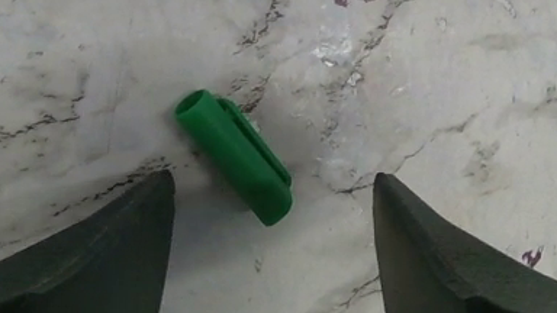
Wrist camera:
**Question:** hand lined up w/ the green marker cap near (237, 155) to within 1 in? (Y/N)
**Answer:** Y

